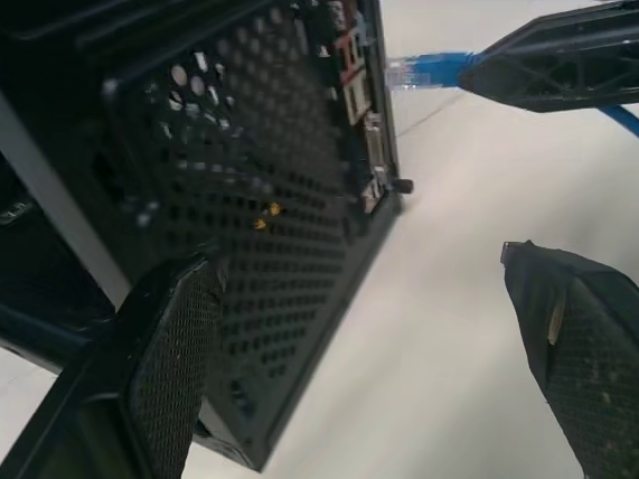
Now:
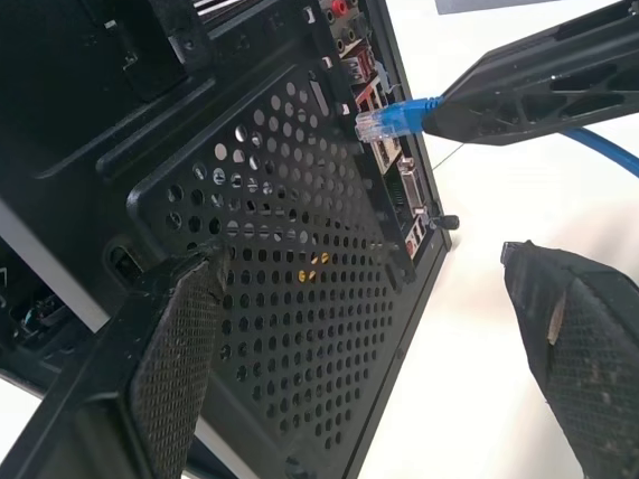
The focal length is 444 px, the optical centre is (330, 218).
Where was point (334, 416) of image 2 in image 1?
[279, 349]
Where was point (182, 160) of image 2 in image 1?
[163, 59]
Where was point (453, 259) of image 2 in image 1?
[405, 223]
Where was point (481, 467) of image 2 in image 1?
[411, 408]
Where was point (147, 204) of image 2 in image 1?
[123, 96]
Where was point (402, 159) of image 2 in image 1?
[369, 114]
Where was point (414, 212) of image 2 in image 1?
[374, 169]
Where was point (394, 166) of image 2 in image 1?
[362, 119]
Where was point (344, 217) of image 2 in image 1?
[309, 159]
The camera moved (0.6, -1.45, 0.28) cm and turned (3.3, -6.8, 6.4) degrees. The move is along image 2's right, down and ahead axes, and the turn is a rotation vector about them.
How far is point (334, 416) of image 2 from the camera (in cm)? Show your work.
In image 1: (279, 349)
Lens distortion: small
Without the rotation = (279, 349) rotated by (-3.3, 6.8, -6.4) degrees = (348, 379)
Shift in y = 379 - 416 = -37 px
Pixels from centre = 379 - 218 = 161 px
Depth = (focal length * move down - pixels from centre * move ahead) / shift = (444 * (-1.45) - 161 * 0.28) / (-37) = (-643.8 - 45.08) / (-37) = -688.88 / (-37) = 18.6 cm
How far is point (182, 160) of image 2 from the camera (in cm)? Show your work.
In image 1: (163, 59)
Lens distortion: small
Without the rotation = (163, 59) rotated by (-3.3, 6.8, -6.4) degrees = (209, 108)
Shift in y = 108 - 160 = -52 px
Pixels from centre = 108 - 218 = -110 px
Depth = (focal length * move down - pixels from centre * move ahead) / shift = (444 * (-1.45) - (-110) * 0.28) / (-52) = (-643.8 - (-30.8)) / (-52) = -613 / (-52) = 11.8 cm
